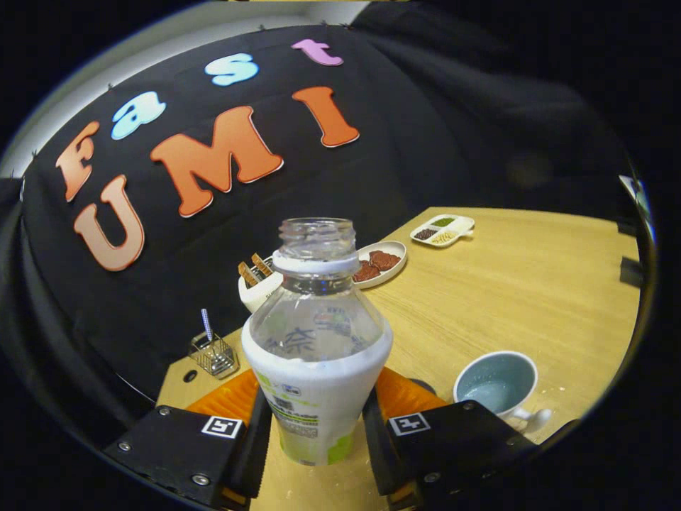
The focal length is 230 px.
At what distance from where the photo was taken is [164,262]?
1.703ft

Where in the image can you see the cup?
(496, 383)

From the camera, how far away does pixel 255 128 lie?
556mm

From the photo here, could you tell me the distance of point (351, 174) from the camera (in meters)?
0.697

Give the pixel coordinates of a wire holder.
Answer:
(213,353)

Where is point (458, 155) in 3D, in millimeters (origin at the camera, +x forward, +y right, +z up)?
(863, 546, 519)

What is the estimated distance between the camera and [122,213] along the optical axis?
1.443 feet

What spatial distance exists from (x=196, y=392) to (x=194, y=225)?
489 millimetres

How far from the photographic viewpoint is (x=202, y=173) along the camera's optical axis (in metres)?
0.522

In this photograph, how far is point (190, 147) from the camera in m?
0.490

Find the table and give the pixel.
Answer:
(530, 284)

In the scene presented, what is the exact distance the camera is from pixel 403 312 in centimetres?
38.1

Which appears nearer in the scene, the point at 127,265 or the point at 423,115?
the point at 127,265

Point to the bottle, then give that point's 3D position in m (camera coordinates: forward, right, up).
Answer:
(316,355), at (0.072, -0.008, -0.039)

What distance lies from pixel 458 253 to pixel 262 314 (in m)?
0.491

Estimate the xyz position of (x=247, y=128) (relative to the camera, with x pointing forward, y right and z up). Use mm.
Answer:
(544, -258, 434)

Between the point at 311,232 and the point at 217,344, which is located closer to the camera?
the point at 311,232

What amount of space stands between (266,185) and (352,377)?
63.2 centimetres

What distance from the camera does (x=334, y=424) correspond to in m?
0.085

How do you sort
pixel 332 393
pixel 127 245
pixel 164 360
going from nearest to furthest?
pixel 332 393
pixel 127 245
pixel 164 360

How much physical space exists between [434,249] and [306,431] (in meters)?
0.532
